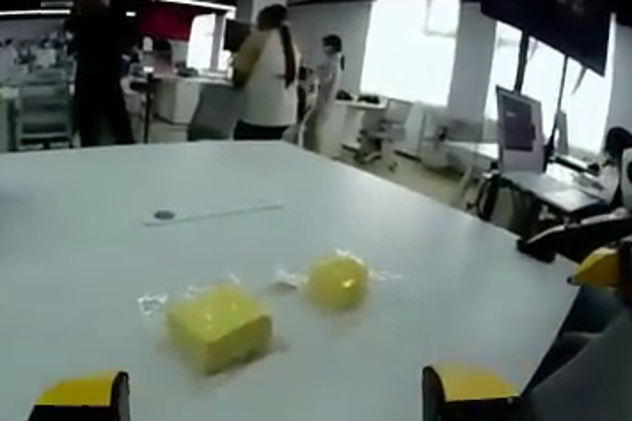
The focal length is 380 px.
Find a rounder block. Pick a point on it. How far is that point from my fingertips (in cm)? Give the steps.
Where the fingertips would meet: at (267, 344), depth ≈ 12.4 cm
Rounder block: at (334, 283), depth ≈ 46.0 cm
Forward = object depth - fingertip depth = 46.0 - 12.4 = 33.6 cm
Right of the fingertips ≈ 7.7 cm
Down from the fingertips ≈ 5.5 cm
Total distance = √(forward² + right² + down²) = √(33.6² + 7.7² + 5.5²) = 34.9 cm
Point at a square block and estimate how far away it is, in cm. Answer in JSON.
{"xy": [219, 325], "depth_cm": 34.5}
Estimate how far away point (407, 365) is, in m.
0.37
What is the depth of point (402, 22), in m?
5.22
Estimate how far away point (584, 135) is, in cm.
331.1
